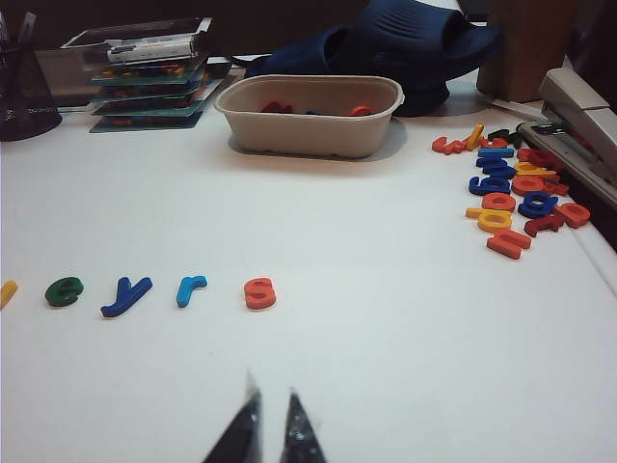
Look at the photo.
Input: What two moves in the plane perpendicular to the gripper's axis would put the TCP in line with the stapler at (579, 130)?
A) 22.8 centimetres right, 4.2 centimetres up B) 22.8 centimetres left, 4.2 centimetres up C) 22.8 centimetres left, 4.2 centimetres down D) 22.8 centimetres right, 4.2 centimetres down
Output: D)
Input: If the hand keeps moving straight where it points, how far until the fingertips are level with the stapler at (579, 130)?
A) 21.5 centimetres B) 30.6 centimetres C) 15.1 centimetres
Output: B)
